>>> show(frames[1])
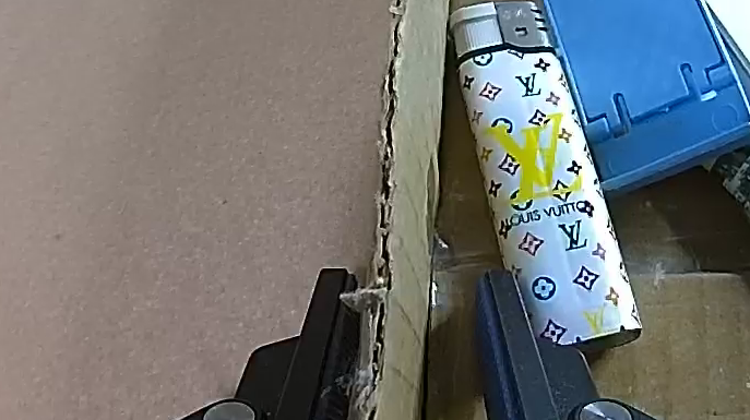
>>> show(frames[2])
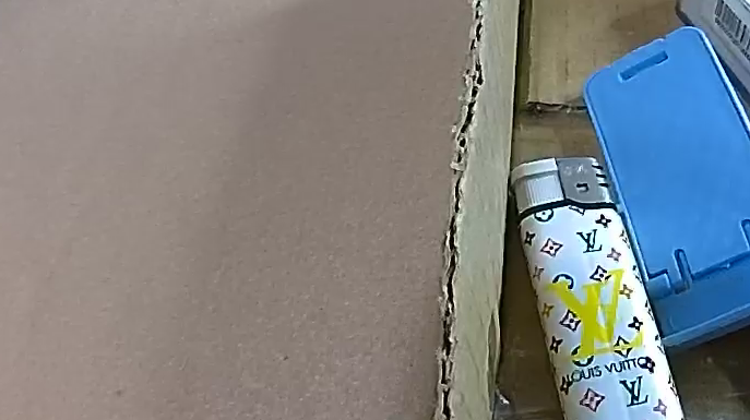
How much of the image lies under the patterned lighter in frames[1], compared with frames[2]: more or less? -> More
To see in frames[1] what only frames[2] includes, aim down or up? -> Up
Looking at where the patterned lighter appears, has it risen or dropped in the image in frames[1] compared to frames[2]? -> Risen
